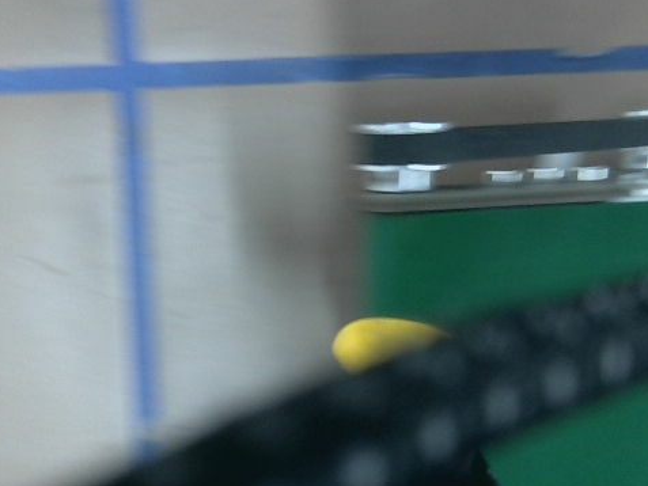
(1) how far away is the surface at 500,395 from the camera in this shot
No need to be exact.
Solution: Maybe 15 centimeters.
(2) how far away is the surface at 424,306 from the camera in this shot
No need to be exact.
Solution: Maybe 21 centimeters.
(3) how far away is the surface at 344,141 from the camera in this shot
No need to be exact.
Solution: Maybe 26 centimeters.
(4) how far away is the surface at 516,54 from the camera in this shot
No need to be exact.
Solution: Maybe 26 centimeters.
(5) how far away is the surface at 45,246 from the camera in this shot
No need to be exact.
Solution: Maybe 26 centimeters.
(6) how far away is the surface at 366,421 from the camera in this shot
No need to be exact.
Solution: Maybe 14 centimeters.
